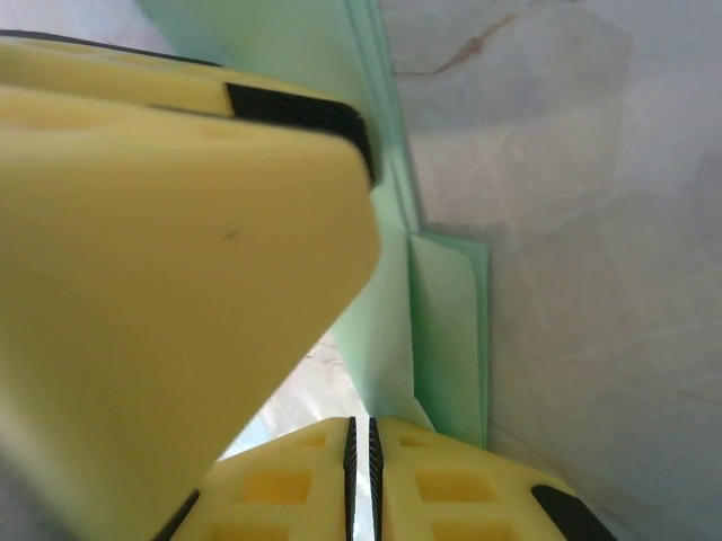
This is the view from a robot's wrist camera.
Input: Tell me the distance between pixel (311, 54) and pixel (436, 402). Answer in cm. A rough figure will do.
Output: 7 cm.
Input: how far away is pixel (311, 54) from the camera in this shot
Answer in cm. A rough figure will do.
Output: 8 cm.
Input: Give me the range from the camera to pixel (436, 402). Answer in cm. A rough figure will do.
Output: 9 cm.
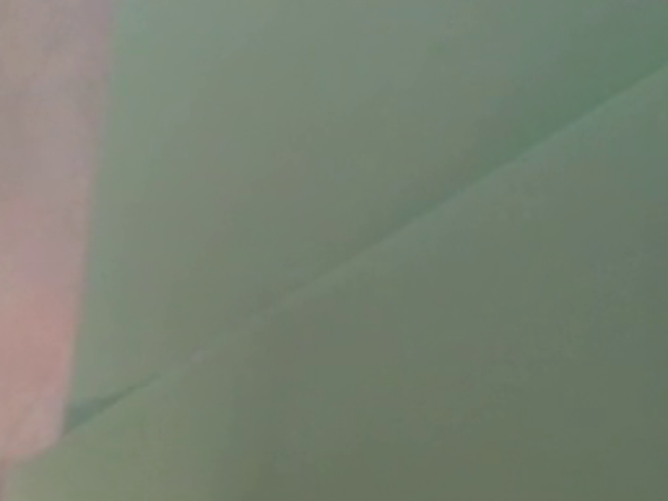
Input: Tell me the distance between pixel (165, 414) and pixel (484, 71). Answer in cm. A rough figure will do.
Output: 4 cm.
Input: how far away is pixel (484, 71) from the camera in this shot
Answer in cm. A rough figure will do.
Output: 6 cm.
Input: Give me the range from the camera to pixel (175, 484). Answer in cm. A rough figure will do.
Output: 9 cm.
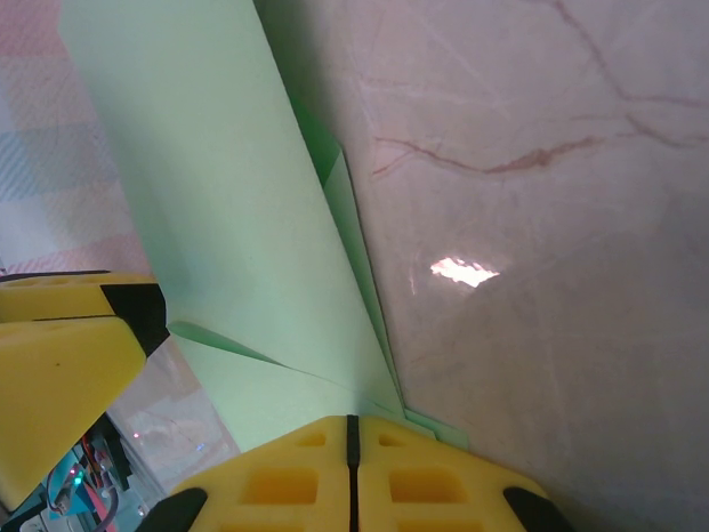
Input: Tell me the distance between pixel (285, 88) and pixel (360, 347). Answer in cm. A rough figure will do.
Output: 5 cm.
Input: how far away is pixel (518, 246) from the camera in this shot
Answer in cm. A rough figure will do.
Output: 6 cm.
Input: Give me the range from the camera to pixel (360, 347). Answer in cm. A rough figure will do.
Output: 8 cm.
